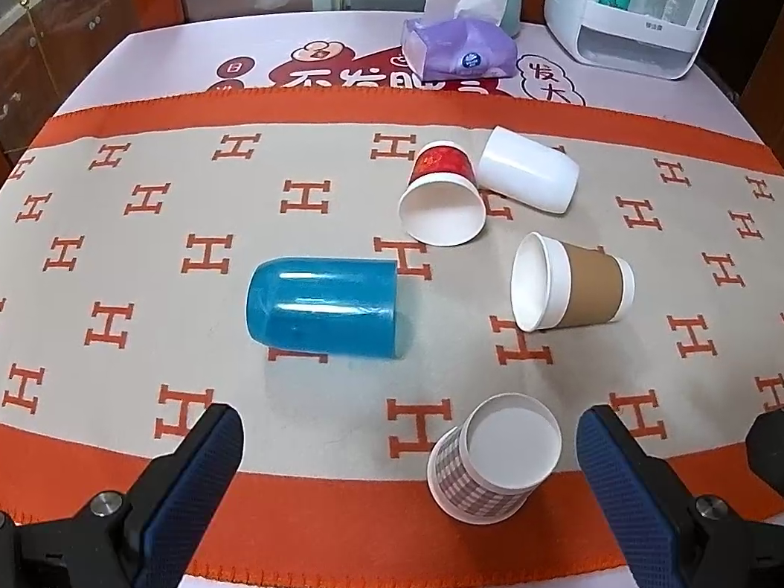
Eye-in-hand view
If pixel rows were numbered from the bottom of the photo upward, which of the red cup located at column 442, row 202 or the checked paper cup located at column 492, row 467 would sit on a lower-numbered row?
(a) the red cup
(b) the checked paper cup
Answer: (b)
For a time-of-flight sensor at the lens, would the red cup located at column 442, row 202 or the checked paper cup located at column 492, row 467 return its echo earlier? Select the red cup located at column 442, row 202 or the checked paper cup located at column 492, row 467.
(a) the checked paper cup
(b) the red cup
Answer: (a)
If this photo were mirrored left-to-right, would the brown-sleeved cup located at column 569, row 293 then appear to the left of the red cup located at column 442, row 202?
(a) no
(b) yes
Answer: (b)
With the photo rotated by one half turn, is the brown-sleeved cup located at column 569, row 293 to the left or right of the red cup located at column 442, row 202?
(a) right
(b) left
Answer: (b)
